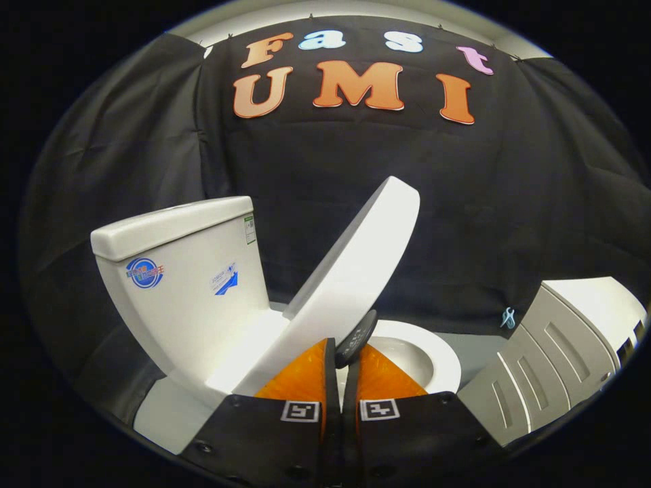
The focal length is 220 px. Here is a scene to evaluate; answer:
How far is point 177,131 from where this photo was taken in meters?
0.819

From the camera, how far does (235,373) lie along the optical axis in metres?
0.360

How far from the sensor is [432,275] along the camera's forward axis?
982 mm

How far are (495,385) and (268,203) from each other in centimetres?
126.2

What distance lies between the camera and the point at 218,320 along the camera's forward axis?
15.10 inches

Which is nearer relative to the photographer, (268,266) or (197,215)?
(197,215)

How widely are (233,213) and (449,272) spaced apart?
97.3 cm

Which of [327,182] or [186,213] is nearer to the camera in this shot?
[186,213]

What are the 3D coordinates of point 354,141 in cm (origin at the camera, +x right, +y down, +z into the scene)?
(11.9, -50.8, 86.2)

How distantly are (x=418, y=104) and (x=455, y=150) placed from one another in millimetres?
287

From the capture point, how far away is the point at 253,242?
1.822 ft

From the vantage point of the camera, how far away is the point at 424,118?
0.740 meters

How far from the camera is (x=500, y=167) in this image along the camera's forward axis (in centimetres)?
70.6

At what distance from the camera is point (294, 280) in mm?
1210

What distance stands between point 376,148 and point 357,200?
28.1 cm

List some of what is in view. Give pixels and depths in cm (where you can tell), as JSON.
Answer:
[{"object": "toilet lid", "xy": [361, 264]}, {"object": "tank", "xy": [185, 285], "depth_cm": 30.6}]

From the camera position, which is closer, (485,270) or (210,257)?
(210,257)

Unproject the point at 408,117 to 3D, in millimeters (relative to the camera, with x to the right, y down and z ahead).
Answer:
(341, -630, 758)
